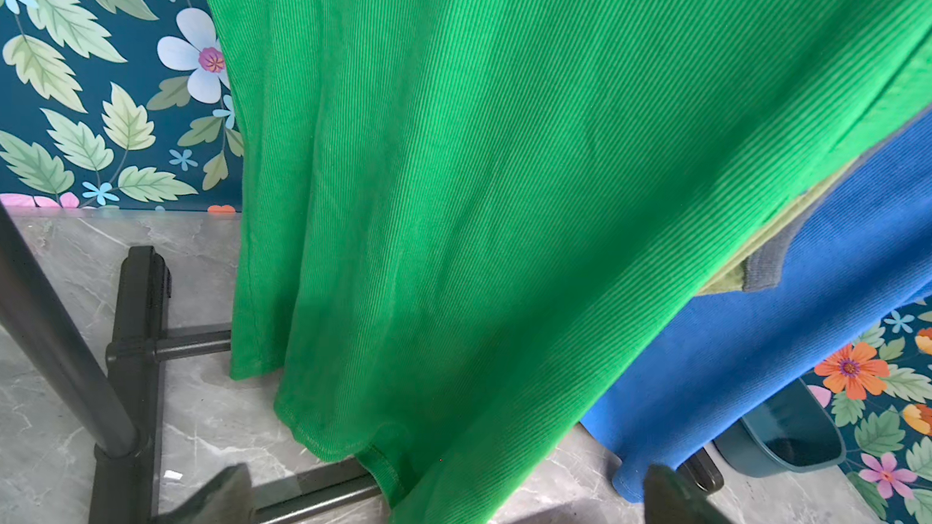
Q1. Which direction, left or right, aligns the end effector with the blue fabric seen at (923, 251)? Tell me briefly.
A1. That's right.

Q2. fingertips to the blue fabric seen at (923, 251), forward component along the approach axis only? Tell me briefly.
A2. Looks like 0.159 m.

